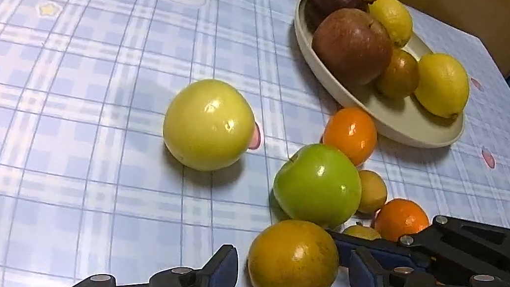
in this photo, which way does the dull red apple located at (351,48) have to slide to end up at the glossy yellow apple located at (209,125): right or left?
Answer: Left
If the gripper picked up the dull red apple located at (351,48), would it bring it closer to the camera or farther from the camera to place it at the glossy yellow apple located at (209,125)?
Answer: Closer
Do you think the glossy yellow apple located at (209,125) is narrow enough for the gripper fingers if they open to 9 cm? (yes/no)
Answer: Yes
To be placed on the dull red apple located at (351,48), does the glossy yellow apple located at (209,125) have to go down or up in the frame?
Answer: Up
